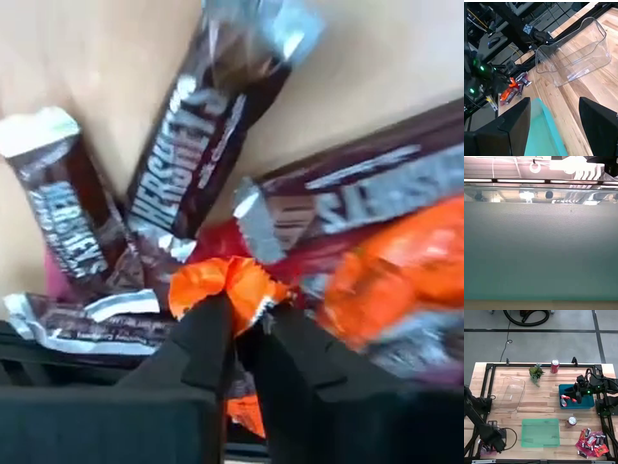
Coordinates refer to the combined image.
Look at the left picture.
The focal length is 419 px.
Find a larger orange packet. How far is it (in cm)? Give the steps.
Pixel: (446, 251)
Endpoints: (426, 209), (460, 308)
Span in the image = sqrt((460 - 426)^2 + (308 - 209)^2) = 105 px
True span: about 3.1 cm
Depth = focal length * true span / span in the image = 419 * 3.1 / 105 = 12.4 cm
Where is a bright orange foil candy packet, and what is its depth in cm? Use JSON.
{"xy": [226, 287], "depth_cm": 10.1}
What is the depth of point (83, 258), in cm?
14.7
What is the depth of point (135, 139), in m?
0.134
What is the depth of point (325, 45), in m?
0.115
